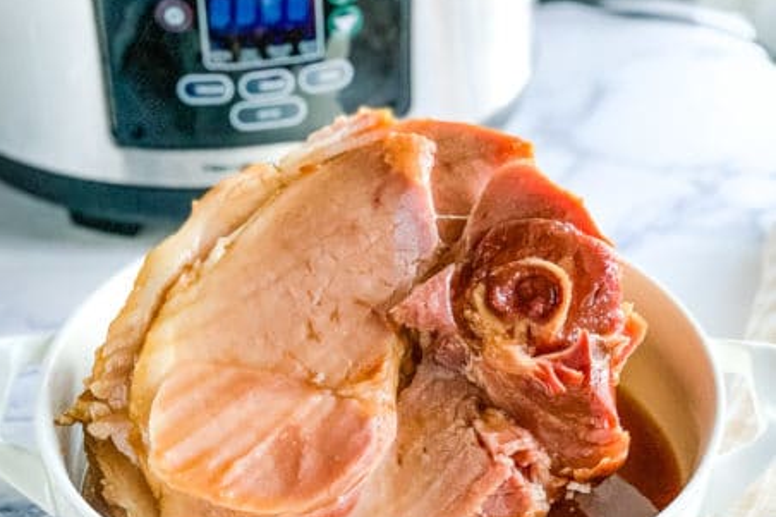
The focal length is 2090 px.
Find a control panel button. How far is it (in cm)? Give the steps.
Location: (268, 114)
Endpoints: (230, 119), (306, 110)
Size in the image = √((306 − 230)² + (119 − 110)²) = 77 px
Actual size ≈ 3.9 cm
Depth = focal length × actual size / size in the image = 2090 × 3.9 / 77 = 105.9 cm
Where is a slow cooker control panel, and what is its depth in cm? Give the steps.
Location: (253, 45)
Endpoints: (105, 66), (407, 21)
Size in the image = √((407 − 105)² + (66 − 21)²) = 305 px
Actual size ≈ 15.2 cm
Depth = focal length × actual size / size in the image = 2090 × 15.2 / 305 = 104.2 cm
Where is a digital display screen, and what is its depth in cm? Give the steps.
Location: (261, 23)
Endpoints: (201, 30), (321, 14)
Size in the image = √((321 − 201)² + (30 − 14)²) = 121 px
Actual size ≈ 6.0 cm
Depth = focal length × actual size / size in the image = 2090 × 6.0 / 121 = 103.6 cm
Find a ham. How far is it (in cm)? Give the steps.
Location: (361, 363)
Endpoints: (93, 481), (613, 255)
Size in the image = √((613 − 93)² + (481 − 255)²) = 567 px
Actual size ≈ 22.0 cm
Depth = focal length × actual size / size in the image = 2090 × 22.0 / 567 = 81.1 cm
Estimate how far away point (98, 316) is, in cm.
90.5
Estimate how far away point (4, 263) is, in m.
1.130
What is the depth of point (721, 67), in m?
1.303
